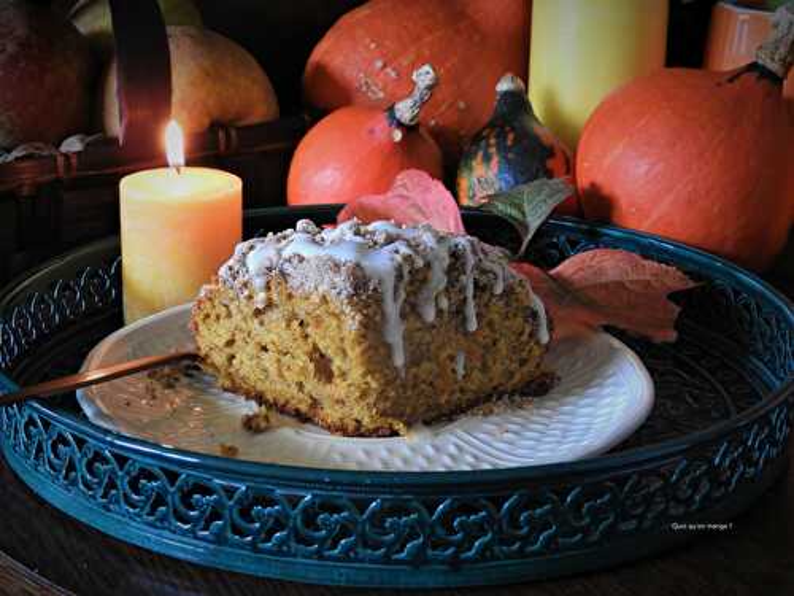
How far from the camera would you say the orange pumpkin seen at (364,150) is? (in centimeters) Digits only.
75.6
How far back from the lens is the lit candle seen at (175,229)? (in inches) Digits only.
25.5
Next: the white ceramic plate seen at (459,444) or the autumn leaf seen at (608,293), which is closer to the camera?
white ceramic plate
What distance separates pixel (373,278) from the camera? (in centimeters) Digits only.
54.7
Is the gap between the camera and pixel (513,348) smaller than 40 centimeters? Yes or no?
No.
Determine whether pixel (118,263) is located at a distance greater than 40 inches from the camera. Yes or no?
No.
